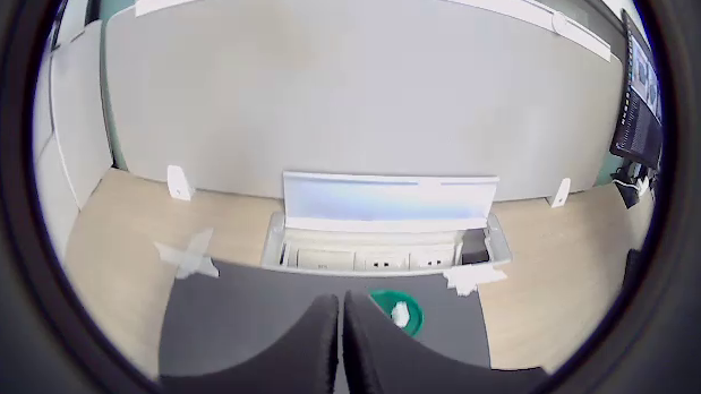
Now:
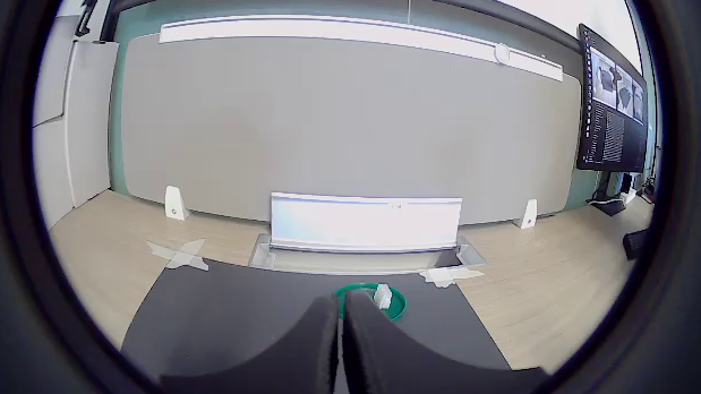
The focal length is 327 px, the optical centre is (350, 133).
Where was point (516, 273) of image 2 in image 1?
[536, 278]
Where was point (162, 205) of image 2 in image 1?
[165, 184]
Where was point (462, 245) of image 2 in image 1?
[492, 228]
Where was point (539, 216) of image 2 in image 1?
[570, 194]
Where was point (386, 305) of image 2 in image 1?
[403, 323]
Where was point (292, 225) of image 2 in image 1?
[308, 206]
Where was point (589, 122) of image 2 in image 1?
[626, 110]
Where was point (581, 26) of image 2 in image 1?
[624, 12]
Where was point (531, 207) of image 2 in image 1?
[564, 186]
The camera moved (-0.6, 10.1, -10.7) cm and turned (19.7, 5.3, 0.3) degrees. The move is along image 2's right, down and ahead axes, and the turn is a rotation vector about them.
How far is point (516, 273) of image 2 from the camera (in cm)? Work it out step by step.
In image 1: (536, 278)
Lens distortion: too large to triangulate
Depth: about 36.6 cm
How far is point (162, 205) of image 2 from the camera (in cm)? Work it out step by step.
In image 1: (165, 184)
Lens distortion: too large to triangulate
Depth: about 50.4 cm
